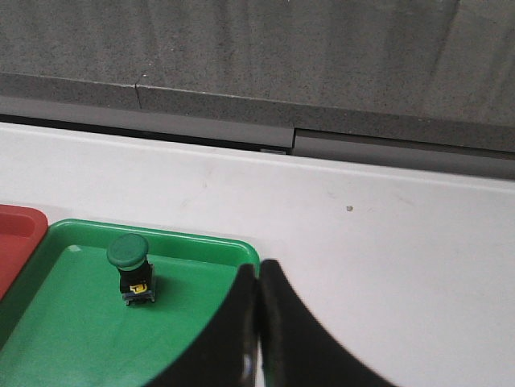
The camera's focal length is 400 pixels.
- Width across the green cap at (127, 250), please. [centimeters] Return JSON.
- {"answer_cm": 3.7}
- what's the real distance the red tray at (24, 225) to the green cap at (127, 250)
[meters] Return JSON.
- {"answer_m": 0.179}
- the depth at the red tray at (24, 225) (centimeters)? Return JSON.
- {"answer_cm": 47.2}
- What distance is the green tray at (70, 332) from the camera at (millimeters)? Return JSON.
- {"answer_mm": 397}
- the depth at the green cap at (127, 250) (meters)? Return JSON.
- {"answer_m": 0.377}
